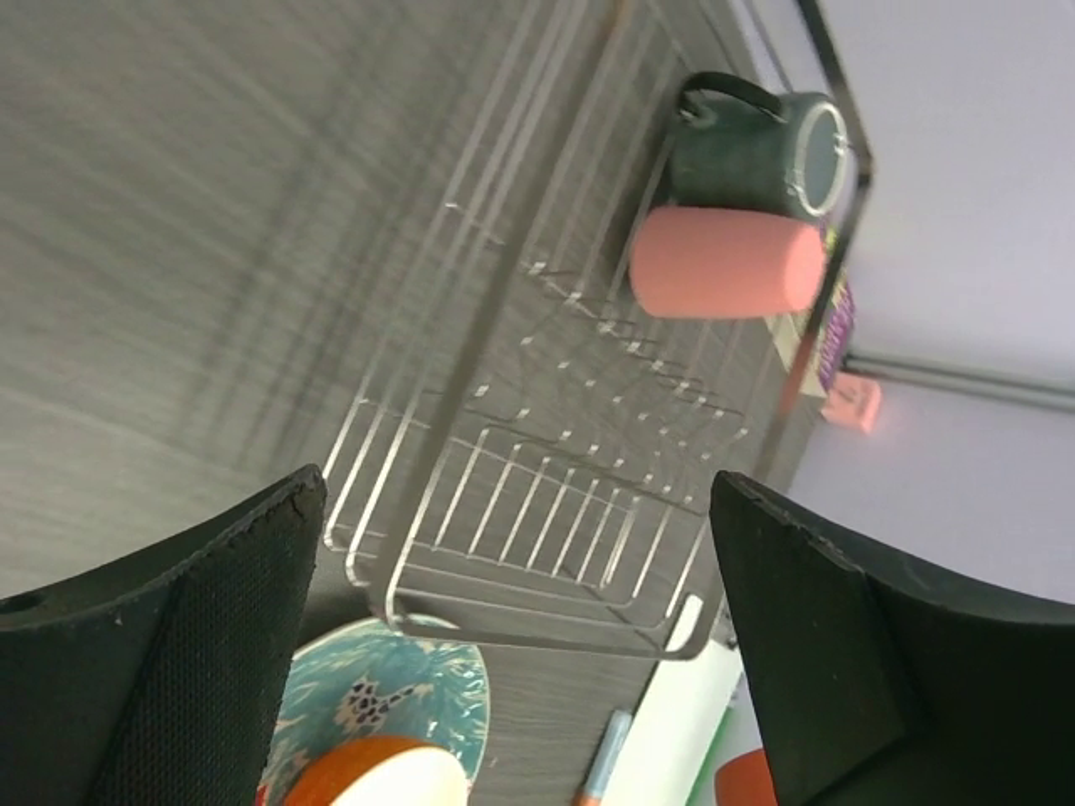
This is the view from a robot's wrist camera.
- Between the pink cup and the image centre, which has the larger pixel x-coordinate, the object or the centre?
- the object
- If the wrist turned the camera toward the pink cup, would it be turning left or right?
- right
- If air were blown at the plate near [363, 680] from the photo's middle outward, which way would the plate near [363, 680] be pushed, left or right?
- left
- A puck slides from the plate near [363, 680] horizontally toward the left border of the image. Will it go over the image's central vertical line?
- no
